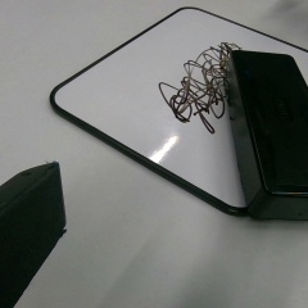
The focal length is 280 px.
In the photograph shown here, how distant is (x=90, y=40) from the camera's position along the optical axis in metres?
0.261

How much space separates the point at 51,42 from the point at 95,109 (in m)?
0.100

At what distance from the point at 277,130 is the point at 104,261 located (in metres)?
0.115

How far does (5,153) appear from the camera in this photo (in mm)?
176

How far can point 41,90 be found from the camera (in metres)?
0.213

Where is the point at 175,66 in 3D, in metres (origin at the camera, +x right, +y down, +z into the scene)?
(0.018, -0.075, 0.236)

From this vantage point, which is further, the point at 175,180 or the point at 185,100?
the point at 185,100

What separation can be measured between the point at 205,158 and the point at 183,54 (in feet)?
0.386

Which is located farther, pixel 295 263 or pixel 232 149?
pixel 232 149

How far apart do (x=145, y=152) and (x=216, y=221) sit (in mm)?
61

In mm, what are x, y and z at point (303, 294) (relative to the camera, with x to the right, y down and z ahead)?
(73, 69, 130)

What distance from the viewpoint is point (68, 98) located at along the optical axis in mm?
206

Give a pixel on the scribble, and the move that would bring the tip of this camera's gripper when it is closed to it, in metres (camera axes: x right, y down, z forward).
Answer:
(198, 90), offset (0.017, -0.057, 0.104)

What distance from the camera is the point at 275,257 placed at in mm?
141

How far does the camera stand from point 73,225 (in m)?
0.149

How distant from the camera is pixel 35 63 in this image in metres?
0.234

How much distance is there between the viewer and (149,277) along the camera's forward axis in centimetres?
13.3

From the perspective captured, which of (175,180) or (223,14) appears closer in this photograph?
(175,180)
